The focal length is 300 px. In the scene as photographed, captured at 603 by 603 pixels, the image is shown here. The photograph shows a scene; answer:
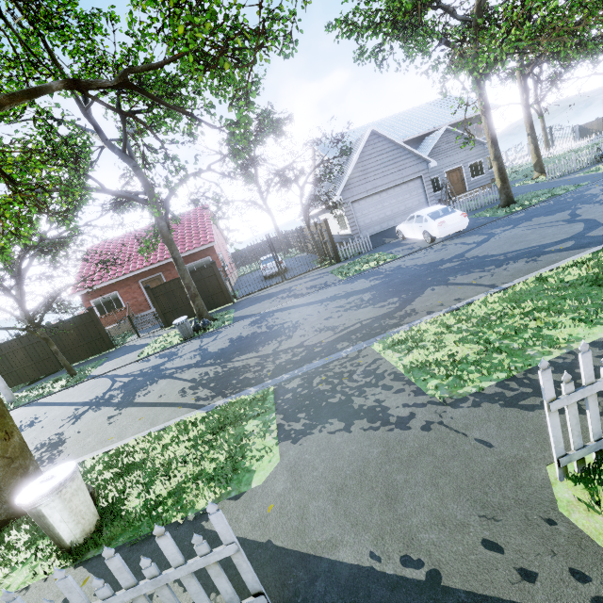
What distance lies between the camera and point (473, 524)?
102 inches

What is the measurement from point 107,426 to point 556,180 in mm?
25040

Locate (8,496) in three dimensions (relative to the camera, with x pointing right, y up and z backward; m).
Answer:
(-4.83, -3.20, -4.96)

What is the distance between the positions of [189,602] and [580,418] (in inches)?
170

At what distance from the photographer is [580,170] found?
1853 cm

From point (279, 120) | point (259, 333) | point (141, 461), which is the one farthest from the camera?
point (279, 120)

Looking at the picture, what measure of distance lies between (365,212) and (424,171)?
15.0 feet

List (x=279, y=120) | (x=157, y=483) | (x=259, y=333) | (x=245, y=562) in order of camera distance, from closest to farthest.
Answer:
(x=245, y=562)
(x=157, y=483)
(x=259, y=333)
(x=279, y=120)

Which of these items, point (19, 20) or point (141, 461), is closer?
point (141, 461)

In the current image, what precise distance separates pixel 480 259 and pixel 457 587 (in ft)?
30.6

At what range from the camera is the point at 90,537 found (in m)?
4.06

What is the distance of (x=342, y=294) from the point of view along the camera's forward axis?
1149 cm

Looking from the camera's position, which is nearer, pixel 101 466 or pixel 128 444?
pixel 101 466

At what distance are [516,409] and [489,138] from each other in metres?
16.3

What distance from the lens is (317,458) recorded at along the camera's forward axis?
3957 mm

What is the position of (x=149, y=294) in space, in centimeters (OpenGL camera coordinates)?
(-835, 39, -1655)

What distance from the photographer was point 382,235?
19.0 m

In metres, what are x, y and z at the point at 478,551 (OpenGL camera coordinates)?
(1.41, -1.99, -2.40)

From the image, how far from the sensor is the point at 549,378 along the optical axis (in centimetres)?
244

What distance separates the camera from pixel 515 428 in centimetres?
335

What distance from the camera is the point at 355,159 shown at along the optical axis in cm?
1833

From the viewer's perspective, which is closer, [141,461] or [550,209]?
[141,461]

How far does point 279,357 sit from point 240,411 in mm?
2142
